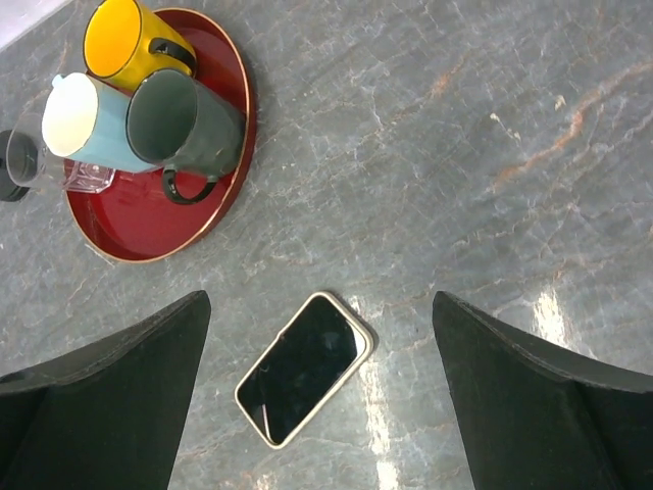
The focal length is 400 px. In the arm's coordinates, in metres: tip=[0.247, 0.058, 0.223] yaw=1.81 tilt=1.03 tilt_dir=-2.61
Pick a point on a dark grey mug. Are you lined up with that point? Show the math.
Dark grey mug: at (198, 116)
Spot straight below the gripper: (429, 291)
Error right in the image ≈ -0.176 m
Error up in the image ≈ 0.154 m
Image right, in the arm's axes = (cos(yaw), sin(yaw)) = (cos(1.81), sin(1.81)) = (-0.237, 0.972)
Image up, in the arm's axes = (-sin(yaw), cos(yaw)) = (-0.972, -0.237)
Move = error right × image right + error up × image up = -0.176 × (-0.237, 0.972) + 0.154 × (-0.972, -0.237) = (-0.108, -0.208) m
Goal = tip + move = (0.247, 0.058) + (-0.108, -0.208) = (0.139, -0.150) m
Length of the move = √((-0.108)² + (-0.208)²) = 0.234 m
Lined up (within 0.02 m)? 0.234 ≥ 0.02, so no
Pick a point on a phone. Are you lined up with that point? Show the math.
Phone: at (316, 352)
Spot straight below the gripper: (429, 291)
Error right in the image ≈ -0.103 m
Error up in the image ≈ -0.055 m
Image right, in the arm's axes = (cos(yaw), sin(yaw)) = (cos(1.81), sin(1.81)) = (-0.237, 0.972)
Image up, in the arm's axes = (-sin(yaw), cos(yaw)) = (-0.972, -0.237)
Move = error right × image right + error up × image up = -0.103 × (-0.237, 0.972) + (-0.055) × (-0.972, -0.237) = (0.078, -0.087) m
Goal = tip + move = (0.247, 0.058) + (0.078, -0.087) = (0.325, -0.029) m
Length of the move = √(0.078² + (-0.087)²) = 0.117 m
Lined up (within 0.02 m)? 0.117 ≥ 0.02, so no
